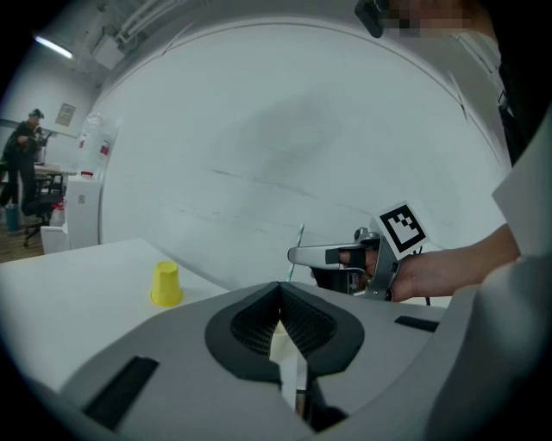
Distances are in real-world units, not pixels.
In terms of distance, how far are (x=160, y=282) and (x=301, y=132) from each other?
52.5cm

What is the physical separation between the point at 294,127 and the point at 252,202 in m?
0.276

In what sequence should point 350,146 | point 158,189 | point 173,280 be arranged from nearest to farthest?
point 173,280 < point 350,146 < point 158,189

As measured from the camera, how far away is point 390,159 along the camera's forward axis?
0.325 m

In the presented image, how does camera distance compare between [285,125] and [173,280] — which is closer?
[173,280]

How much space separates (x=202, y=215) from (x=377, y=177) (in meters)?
0.581

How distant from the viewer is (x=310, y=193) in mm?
364

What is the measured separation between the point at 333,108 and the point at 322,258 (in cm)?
47.8

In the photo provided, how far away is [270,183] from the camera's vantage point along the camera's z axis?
37.5cm

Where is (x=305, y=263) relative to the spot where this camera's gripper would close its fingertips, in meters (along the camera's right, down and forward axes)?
(0.034, 0.008, 0.068)

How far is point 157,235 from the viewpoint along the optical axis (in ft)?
1.432

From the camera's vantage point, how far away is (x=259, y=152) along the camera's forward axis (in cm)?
37.4

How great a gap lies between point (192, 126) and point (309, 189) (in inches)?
20.20

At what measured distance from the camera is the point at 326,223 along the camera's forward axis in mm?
362

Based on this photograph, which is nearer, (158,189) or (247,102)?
(247,102)

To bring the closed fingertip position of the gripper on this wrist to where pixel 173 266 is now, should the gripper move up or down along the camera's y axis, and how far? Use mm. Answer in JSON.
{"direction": "down", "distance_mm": 44}

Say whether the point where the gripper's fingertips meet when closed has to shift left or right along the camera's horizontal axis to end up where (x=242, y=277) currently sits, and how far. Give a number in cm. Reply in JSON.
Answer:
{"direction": "left", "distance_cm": 11.8}

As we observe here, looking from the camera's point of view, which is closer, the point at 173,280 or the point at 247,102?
the point at 173,280

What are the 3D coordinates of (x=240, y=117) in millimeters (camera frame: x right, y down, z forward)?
(-125, -357, 374)

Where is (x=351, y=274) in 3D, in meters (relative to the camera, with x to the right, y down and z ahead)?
(0.121, 0.087, 0.184)

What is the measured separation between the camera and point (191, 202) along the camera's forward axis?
408mm

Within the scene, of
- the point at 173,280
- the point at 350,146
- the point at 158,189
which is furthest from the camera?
the point at 158,189

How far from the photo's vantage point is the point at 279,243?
0.380 meters

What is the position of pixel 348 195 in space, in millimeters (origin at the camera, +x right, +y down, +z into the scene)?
(213, -71, 350)

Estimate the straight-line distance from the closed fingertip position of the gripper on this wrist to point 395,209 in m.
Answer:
0.165

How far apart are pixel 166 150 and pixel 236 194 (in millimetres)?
410

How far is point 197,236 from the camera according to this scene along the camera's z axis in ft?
1.348
